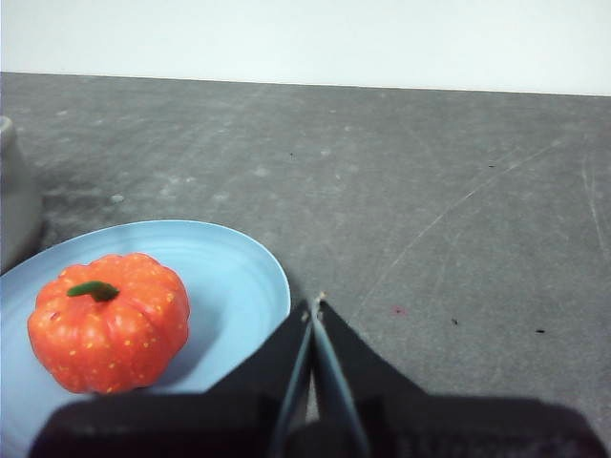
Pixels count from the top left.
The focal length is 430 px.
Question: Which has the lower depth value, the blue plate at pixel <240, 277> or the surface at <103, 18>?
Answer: the blue plate at pixel <240, 277>

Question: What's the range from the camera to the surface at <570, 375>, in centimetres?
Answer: 25.1 cm

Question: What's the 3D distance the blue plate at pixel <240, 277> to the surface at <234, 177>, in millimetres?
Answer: 173 mm

